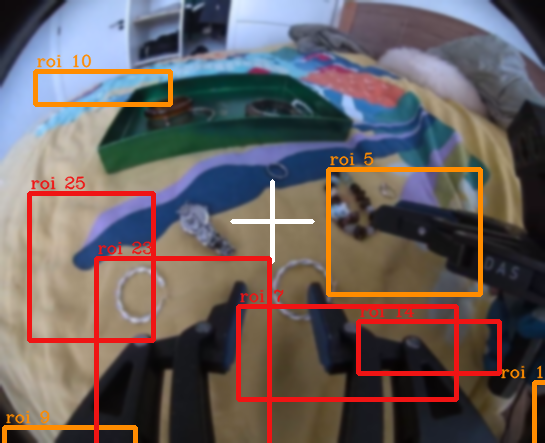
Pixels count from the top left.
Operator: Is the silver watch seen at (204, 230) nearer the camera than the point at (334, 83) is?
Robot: Yes
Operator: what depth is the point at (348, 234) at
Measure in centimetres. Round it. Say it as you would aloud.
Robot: Sixteen centimetres
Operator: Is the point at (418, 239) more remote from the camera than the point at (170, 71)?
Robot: No
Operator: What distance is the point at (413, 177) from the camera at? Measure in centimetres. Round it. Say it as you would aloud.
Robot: Twenty-two centimetres
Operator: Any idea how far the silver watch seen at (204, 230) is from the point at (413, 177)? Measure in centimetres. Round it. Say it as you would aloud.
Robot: Twenty-five centimetres
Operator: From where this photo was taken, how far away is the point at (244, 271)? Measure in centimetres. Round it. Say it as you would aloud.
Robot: Thirteen centimetres
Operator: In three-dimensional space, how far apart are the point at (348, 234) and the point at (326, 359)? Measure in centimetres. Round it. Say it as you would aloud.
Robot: Eleven centimetres
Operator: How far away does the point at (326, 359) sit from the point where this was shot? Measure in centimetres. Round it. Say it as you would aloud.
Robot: Seven centimetres
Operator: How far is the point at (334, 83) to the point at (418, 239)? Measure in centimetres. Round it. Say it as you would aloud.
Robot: Forty-six centimetres
